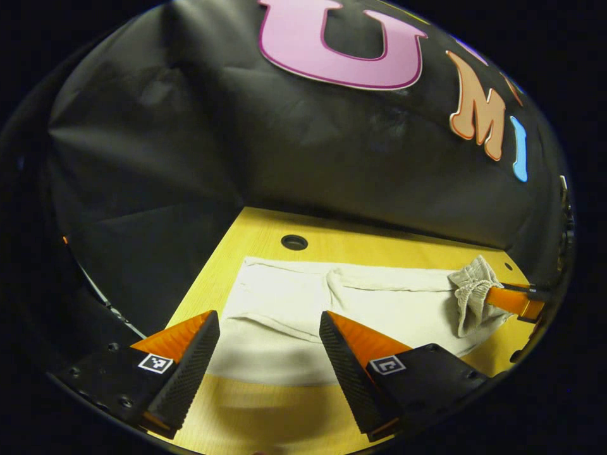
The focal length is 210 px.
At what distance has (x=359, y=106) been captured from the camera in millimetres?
271

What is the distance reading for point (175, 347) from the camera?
0.238 feet

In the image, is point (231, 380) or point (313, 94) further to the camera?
point (313, 94)

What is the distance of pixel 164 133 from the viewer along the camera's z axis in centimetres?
27.2

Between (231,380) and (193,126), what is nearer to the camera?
(231,380)

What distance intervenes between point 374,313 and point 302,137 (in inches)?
13.11

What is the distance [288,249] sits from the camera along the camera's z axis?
38.0 cm

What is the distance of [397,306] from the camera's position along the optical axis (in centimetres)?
26.9

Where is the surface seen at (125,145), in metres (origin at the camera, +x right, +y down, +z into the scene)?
(-0.316, -0.179, 0.232)

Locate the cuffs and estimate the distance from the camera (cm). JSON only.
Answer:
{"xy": [255, 284], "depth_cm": 27.5}

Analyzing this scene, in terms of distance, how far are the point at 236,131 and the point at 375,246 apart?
39.1 cm

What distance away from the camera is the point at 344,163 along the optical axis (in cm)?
35.1

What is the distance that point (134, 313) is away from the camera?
0.385 m

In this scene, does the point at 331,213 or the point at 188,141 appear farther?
the point at 331,213

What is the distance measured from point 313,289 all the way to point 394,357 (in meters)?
0.215

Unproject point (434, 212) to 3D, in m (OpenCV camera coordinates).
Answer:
(0.326, -0.044, 0.422)

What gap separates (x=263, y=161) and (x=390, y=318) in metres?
0.368

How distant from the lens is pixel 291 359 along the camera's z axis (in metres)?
0.169
